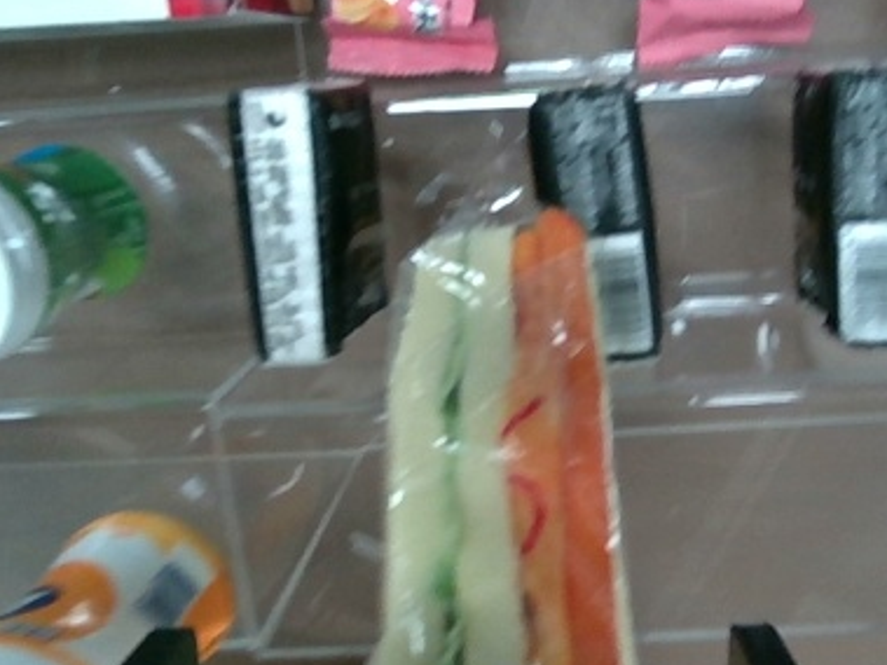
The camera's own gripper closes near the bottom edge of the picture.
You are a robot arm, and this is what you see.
The wedge located at (499, 560) lies ahead of the gripper tips, along the gripper axis, by 2.9 cm.
Relative to the jaws, the side-to-side position of the wedge located at (499, 560) is 0.3 cm right.
